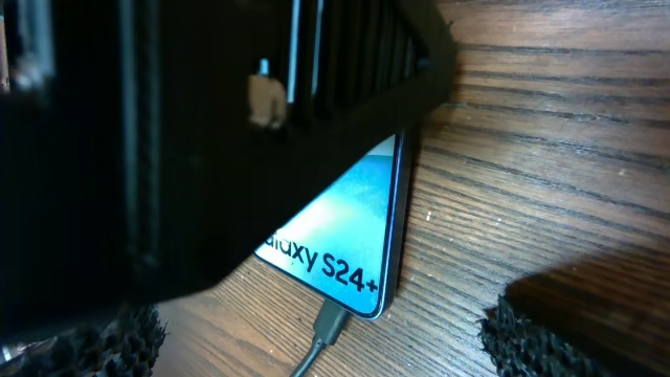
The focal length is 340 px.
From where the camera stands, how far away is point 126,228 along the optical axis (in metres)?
0.034

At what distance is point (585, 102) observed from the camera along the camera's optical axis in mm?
78

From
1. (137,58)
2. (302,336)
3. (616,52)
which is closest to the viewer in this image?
(137,58)

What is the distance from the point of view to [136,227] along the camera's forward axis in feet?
0.112

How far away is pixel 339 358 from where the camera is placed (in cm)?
14.6

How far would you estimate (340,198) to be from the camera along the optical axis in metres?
0.117

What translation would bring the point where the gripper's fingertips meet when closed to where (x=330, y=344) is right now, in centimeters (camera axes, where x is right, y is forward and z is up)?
(-0.1, 4.6, -3.1)

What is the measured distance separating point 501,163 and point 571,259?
2.9 cm

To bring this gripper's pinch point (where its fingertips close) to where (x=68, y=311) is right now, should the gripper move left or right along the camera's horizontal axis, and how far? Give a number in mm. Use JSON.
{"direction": "left", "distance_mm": 25}

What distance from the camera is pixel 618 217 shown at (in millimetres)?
78

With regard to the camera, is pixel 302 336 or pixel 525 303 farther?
pixel 302 336

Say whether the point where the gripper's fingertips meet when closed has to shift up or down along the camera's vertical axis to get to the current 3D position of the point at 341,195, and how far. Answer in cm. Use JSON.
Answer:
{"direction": "up", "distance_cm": 3.2}

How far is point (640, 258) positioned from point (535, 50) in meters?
0.054

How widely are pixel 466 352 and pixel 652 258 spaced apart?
0.188 feet

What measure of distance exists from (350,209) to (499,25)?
6.8 cm

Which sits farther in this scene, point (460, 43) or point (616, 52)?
point (460, 43)

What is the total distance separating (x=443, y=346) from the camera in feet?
0.370

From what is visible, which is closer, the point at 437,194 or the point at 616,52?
the point at 616,52

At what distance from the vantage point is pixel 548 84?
82mm

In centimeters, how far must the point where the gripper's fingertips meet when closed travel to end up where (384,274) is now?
2.7

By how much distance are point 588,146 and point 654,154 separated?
0.012m

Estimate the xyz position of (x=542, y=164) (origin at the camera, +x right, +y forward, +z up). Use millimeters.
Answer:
(54, 86, 6)

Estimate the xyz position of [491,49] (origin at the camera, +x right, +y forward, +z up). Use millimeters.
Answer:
(42, 89, 36)

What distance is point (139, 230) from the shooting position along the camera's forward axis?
1.35 inches

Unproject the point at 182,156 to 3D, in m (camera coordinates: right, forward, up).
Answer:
(-0.015, 0.035, 0.003)

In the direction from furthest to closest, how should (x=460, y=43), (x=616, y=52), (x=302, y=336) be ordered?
(x=302, y=336), (x=460, y=43), (x=616, y=52)

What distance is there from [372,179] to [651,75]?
0.228 feet
